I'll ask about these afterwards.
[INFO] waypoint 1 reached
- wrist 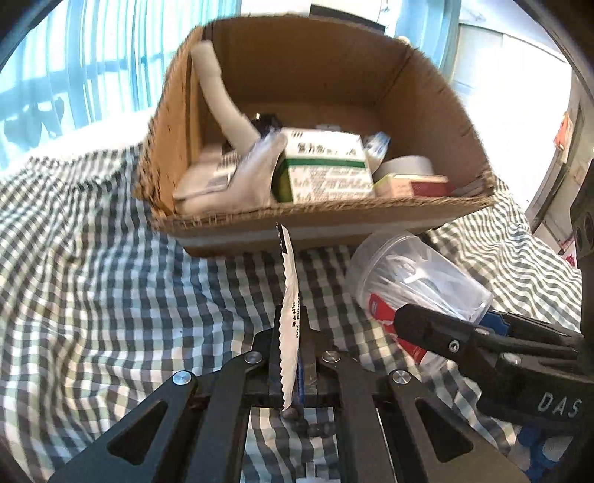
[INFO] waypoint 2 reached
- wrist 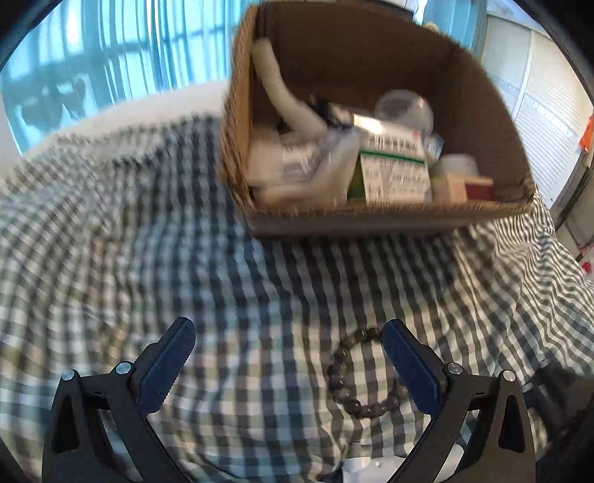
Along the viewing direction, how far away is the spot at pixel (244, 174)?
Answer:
0.106 metres
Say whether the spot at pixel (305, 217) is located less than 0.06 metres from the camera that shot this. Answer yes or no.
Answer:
no
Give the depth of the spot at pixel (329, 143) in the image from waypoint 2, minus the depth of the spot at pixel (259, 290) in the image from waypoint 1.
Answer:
-0.085 metres
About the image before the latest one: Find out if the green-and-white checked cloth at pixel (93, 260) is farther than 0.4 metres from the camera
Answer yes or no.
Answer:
no
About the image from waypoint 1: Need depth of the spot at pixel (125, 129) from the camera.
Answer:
0.312 metres
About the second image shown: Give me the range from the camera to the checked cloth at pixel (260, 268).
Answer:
0.203 metres
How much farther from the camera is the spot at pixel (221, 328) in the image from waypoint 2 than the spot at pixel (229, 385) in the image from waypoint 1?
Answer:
0.107 metres
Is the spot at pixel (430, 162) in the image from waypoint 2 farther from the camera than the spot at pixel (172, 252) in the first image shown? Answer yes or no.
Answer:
no
